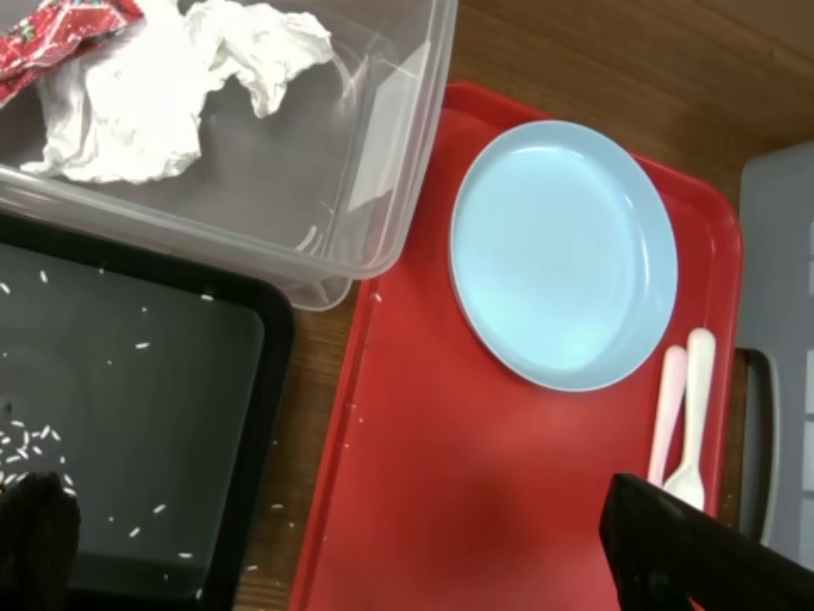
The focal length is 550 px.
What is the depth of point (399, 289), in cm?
35.3
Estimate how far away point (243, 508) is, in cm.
30.2
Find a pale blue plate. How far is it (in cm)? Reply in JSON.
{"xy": [563, 257], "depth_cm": 39.0}
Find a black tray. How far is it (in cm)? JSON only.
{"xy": [160, 413], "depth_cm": 30.3}
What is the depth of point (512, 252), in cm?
37.9
